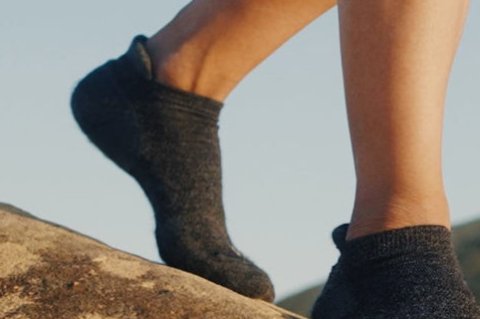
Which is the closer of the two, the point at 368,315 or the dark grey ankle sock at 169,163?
point at 368,315
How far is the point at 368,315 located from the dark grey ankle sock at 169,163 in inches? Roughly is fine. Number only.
10
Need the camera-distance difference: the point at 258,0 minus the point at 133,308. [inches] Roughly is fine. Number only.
6
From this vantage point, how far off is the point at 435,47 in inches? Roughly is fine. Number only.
41
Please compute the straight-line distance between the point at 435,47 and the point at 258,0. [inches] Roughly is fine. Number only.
8
